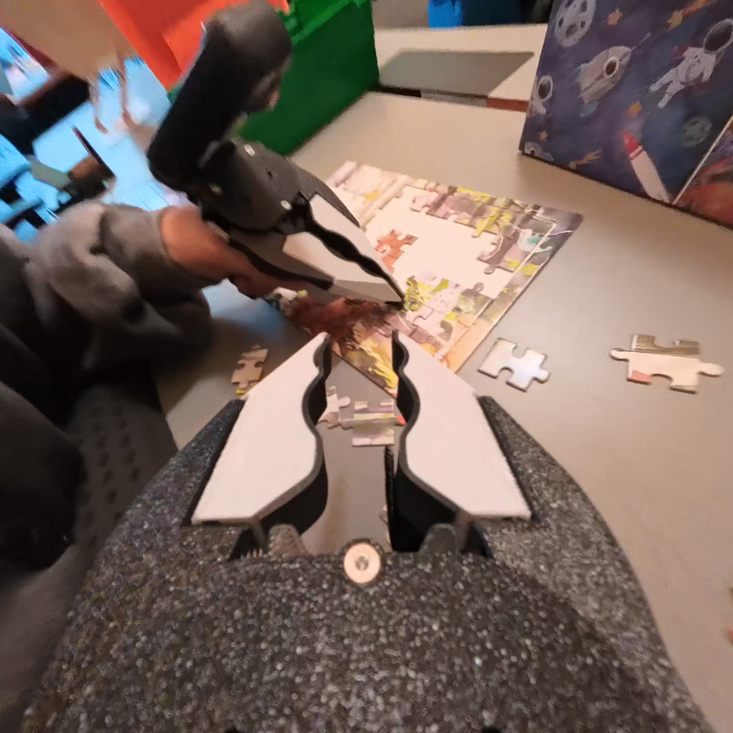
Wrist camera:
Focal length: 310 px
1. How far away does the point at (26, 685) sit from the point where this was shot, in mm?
168
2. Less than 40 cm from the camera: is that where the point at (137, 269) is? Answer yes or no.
yes
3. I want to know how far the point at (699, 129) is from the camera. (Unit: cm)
20
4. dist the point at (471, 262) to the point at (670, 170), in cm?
14
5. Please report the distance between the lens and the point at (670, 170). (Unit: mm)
222
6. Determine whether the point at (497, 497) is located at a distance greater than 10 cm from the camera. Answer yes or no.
no
